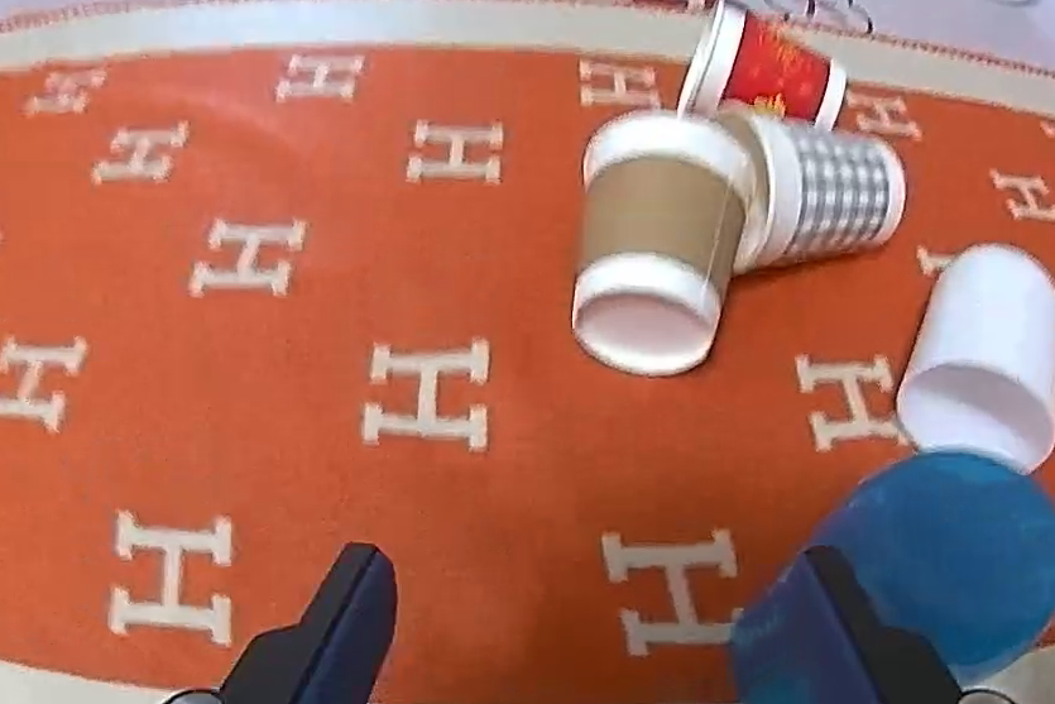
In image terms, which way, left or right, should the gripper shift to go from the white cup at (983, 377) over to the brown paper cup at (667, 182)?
left
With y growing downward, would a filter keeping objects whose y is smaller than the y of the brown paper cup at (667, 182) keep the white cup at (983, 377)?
no
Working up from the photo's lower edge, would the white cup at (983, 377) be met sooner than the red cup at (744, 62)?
yes
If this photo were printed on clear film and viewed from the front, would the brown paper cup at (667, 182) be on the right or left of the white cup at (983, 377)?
left
